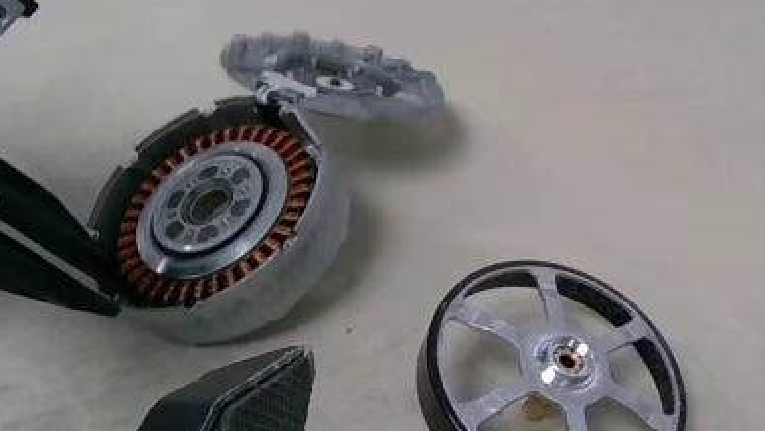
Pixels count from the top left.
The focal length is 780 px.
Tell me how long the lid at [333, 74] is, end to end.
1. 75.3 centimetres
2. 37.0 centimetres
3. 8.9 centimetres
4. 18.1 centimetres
3
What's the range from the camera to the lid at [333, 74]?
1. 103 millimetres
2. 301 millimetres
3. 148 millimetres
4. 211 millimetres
2
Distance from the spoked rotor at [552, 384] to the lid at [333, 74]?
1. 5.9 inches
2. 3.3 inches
1
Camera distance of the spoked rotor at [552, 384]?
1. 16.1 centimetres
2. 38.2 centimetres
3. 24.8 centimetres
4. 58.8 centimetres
3
